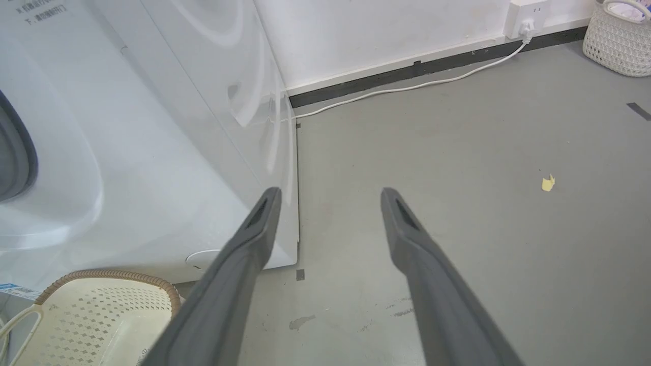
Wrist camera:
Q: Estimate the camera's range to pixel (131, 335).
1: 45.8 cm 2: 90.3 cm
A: 1
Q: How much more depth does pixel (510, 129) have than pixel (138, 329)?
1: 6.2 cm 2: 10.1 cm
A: 2
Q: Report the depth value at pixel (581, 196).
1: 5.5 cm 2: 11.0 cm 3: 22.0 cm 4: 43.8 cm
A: 4
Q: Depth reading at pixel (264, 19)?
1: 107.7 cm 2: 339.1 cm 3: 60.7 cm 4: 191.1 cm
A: 3
